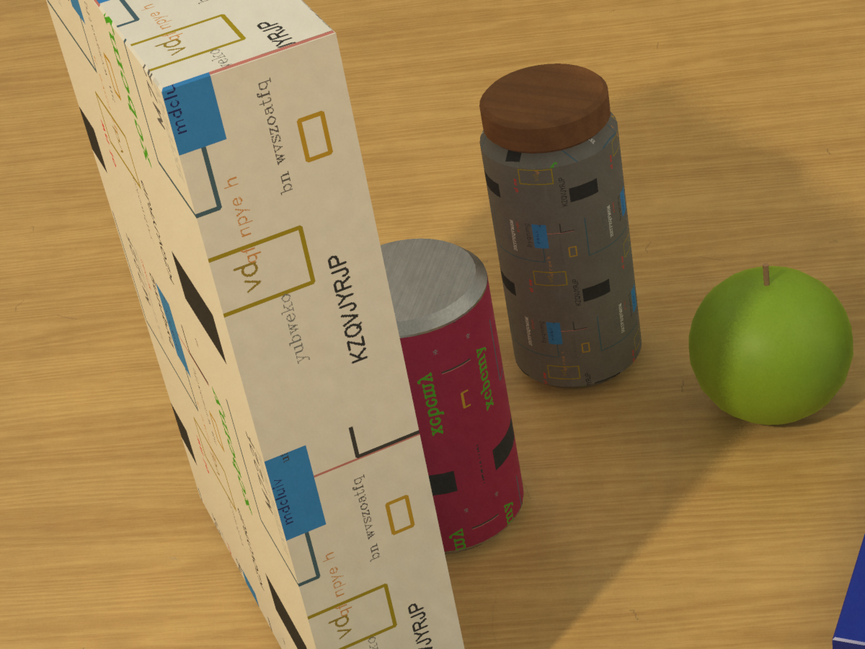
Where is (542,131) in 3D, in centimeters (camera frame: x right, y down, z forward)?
(4.6, -8.1, 74.1)

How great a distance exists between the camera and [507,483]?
73.9 cm

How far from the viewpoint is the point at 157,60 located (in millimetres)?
502

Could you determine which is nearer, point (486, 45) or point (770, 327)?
point (770, 327)

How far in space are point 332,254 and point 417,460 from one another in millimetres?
90

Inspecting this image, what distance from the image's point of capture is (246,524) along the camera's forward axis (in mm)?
673

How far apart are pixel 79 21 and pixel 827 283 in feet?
1.37

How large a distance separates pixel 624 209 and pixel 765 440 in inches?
4.70

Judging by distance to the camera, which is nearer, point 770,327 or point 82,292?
point 770,327

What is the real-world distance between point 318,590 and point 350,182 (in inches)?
6.02

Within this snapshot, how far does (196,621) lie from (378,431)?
0.659 feet

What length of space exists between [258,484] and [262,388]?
6.0 centimetres

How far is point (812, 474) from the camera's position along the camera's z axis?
750 millimetres

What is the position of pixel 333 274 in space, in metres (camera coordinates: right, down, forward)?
(-0.030, -0.015, 0.539)

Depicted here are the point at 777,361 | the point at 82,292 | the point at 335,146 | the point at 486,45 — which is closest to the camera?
the point at 335,146

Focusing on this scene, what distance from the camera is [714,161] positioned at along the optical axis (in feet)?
3.17

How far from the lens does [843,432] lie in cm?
77.0

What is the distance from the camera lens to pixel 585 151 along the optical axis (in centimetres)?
75.0

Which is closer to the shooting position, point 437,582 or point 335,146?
point 335,146

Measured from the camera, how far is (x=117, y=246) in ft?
3.27

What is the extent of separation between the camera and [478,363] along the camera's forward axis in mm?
698

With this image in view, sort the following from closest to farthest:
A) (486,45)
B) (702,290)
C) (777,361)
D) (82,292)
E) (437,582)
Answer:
(437,582), (777,361), (702,290), (82,292), (486,45)

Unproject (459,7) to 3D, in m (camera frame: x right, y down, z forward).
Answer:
(0.018, -0.212, 1.177)
